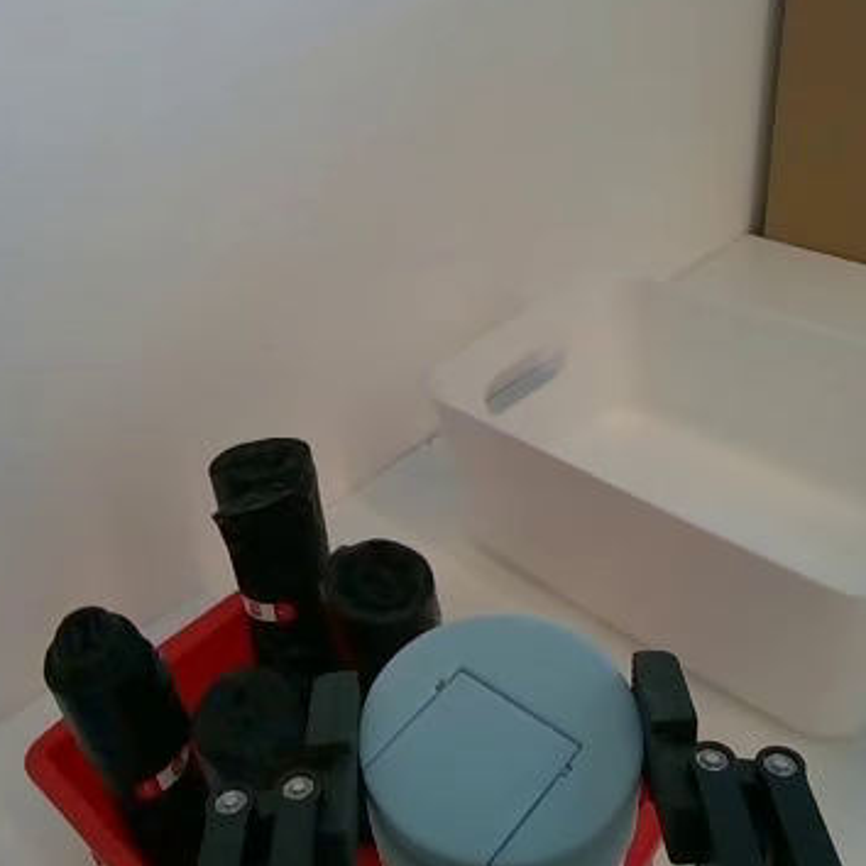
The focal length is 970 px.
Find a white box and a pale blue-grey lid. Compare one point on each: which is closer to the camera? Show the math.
White box: at (766, 495), depth ≈ 61.8 cm
Pale blue-grey lid: at (500, 727), depth ≈ 16.4 cm
Comparison: 16.4 < 61.8
Closer: pale blue-grey lid
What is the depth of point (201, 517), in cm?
56.9
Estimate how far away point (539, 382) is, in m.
0.65
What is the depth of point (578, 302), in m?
0.65
